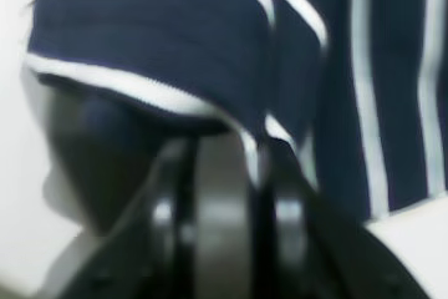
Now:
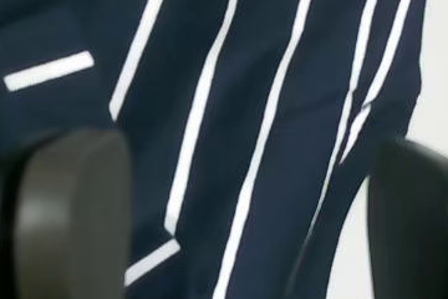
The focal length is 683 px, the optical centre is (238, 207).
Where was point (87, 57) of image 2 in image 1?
moved
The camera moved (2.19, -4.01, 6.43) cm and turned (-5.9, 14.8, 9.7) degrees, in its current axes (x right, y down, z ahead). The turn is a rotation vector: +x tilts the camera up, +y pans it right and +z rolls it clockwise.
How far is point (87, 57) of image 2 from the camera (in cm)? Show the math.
In image 1: it moved, so can't triangulate
Estimated depth ≈ 16.5 cm
